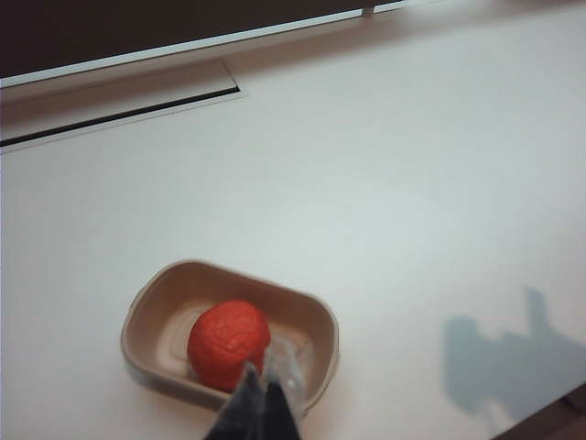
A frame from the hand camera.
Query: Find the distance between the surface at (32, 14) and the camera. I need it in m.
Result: 0.566 metres from the camera.
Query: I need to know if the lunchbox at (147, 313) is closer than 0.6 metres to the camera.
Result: yes
